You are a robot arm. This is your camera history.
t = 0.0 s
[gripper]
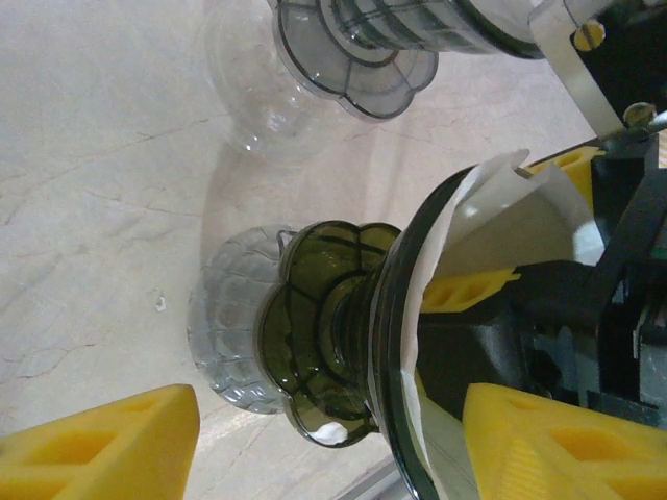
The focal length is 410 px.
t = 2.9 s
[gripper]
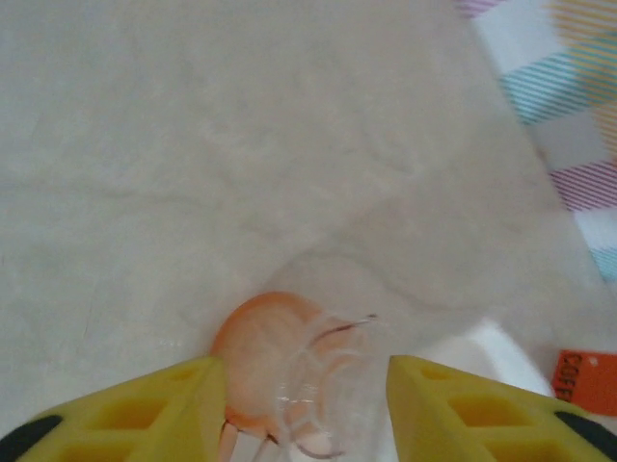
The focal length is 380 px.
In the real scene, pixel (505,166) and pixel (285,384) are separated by 41cm, point to point.
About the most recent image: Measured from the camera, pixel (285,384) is 30cm away.
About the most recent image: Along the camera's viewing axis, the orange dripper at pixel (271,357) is 29cm out.
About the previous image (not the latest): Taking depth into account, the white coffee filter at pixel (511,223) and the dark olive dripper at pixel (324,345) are 8cm apart.
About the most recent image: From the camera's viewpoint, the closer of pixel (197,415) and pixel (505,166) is pixel (197,415).
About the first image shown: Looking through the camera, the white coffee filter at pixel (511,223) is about 14cm away.
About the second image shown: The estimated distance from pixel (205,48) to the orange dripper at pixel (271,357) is 24cm.
